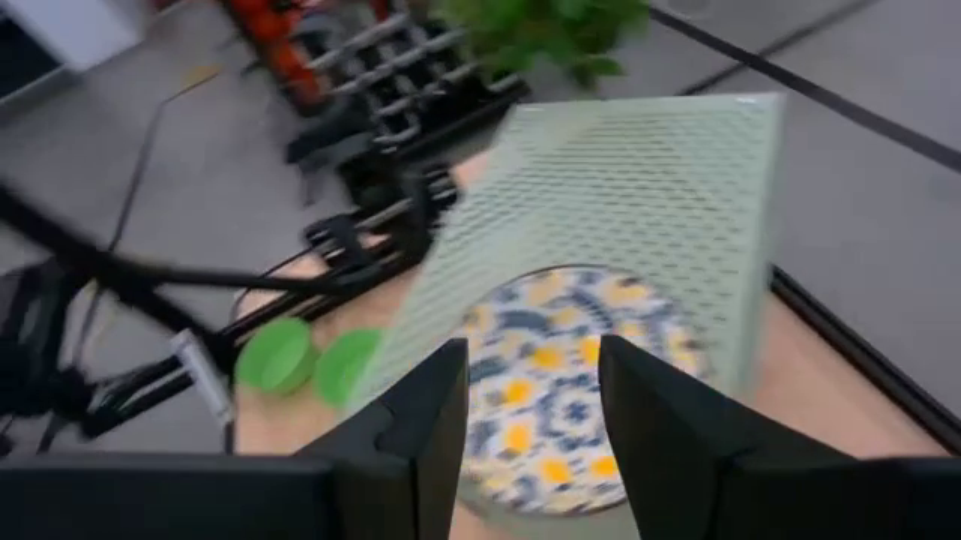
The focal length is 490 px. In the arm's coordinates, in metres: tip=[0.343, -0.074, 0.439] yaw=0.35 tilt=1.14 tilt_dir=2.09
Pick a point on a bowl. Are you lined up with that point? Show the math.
Bowl: at (563, 360)
Spot straight below the gripper: below the image
Offset right in the image: about -0.017 m
Offset up in the image: about 0.085 m
Image right, in the arm's axes = (cos(yaw), sin(yaw)) = (cos(0.35), sin(0.35)) = (0.939, 0.343)
Image up, in the arm's axes = (-sin(yaw), cos(yaw)) = (-0.343, 0.939)
Move = offset right * image right + offset up * image up = -0.017 * (0.939, 0.343) + 0.085 * (-0.343, 0.939) = (-0.045, 0.074) m
New position = tip + move = (0.343, -0.074) + (-0.045, 0.074) = (0.298, 0.000) m
Distance to move = sqrt((-0.045)^2 + 0.074^2) = 0.087 m
Lined up (within 0.02 m)? 0.087 >= 0.02, so no
